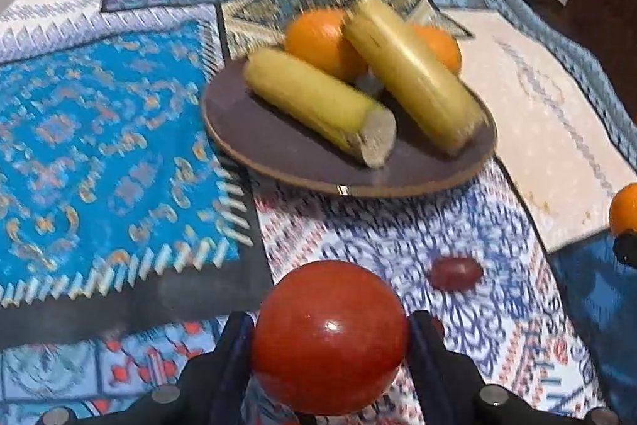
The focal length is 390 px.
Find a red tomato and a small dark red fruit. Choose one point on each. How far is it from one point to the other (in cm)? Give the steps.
Red tomato: at (329, 349), depth ~ 9.7 cm
Small dark red fruit: at (451, 272), depth ~ 19.4 cm
Offset in the image plane ~ 6.3 cm
Depth offset = 19.4 - 9.7 = 9.7 cm
Distance = sqrt(offset in the image plane**2 + depth offset**2) = sqrt(6.3**2 + 9.7**2) = 11.6 cm
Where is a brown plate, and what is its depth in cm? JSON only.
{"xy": [262, 138], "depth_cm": 21.8}
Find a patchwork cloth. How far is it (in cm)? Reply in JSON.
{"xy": [60, 238], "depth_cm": 18.3}
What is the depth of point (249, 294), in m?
0.185
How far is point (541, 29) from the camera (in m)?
0.396
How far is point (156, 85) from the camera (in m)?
0.251
